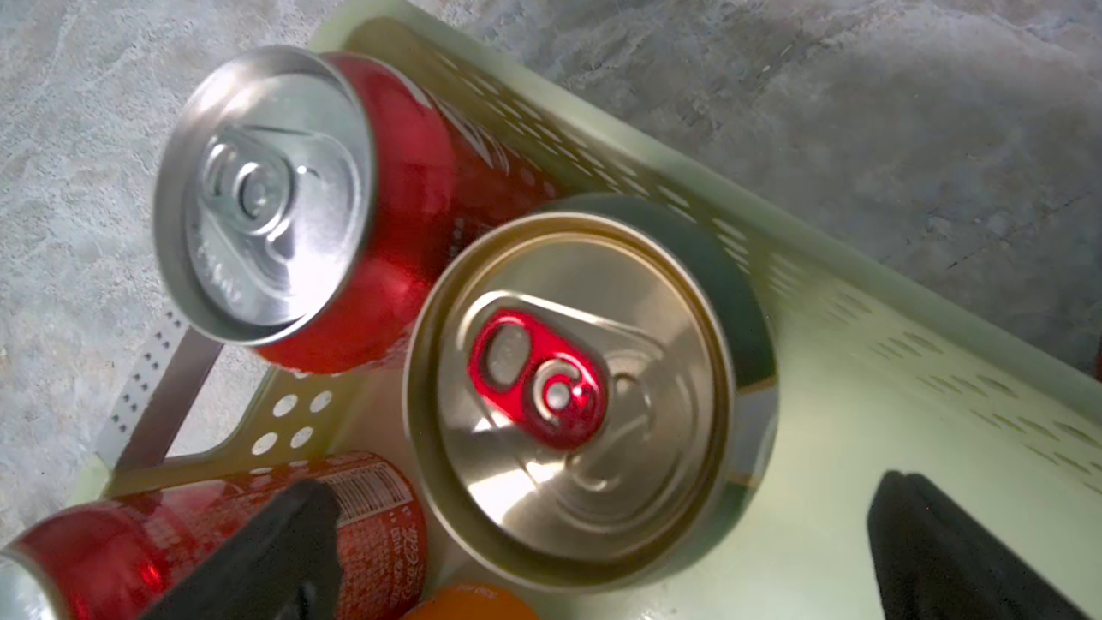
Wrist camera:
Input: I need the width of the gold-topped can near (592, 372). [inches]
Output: 2.8 inches
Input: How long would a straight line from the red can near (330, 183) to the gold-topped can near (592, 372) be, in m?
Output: 0.063 meters
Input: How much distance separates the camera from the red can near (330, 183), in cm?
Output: 11.5 centimeters
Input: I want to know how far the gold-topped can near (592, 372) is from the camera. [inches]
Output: 4.2 inches
